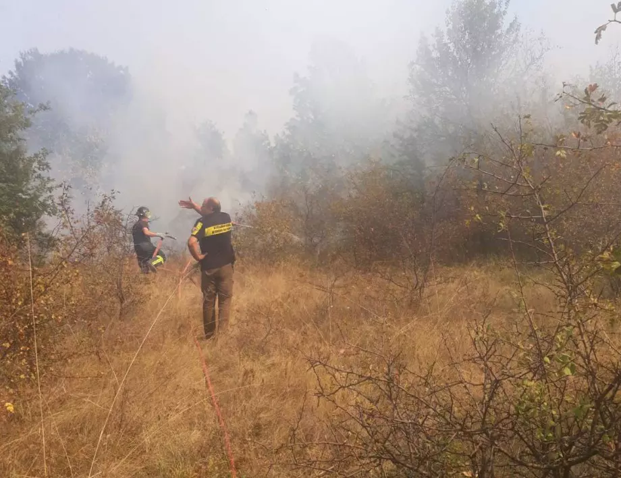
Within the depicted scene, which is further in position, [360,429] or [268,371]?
[268,371]

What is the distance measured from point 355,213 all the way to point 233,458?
7.28 m

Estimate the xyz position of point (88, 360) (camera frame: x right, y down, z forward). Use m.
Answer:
(-1.81, 0.99, 3.17)

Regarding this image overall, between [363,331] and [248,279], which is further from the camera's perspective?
[248,279]

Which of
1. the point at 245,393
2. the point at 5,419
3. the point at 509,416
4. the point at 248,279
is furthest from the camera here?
the point at 248,279

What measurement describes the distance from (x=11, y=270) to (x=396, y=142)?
43.4 ft

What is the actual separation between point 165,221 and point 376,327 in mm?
17720

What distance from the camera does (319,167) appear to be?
15.0 metres

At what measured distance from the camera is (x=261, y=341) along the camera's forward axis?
3.60 m

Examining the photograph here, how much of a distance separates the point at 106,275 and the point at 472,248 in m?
7.63

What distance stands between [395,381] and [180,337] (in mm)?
2385

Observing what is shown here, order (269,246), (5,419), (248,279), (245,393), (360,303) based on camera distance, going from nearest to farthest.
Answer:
(5,419) → (245,393) → (360,303) → (248,279) → (269,246)

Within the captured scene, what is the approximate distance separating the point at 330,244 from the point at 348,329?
5759 mm

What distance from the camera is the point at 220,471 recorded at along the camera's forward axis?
200cm

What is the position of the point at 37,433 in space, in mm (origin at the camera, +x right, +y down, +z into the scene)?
(-1507, 1075, 2148)

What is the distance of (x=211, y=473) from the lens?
78.2 inches

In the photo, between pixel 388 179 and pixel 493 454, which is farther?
pixel 388 179

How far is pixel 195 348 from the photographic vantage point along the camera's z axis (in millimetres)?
3576

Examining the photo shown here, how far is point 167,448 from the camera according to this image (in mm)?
2125

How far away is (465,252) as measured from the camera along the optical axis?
29.1 feet

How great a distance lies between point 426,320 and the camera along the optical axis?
4.05 metres

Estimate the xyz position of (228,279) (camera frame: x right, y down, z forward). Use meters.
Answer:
(-0.89, 0.44, 4.23)

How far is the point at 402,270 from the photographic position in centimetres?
579
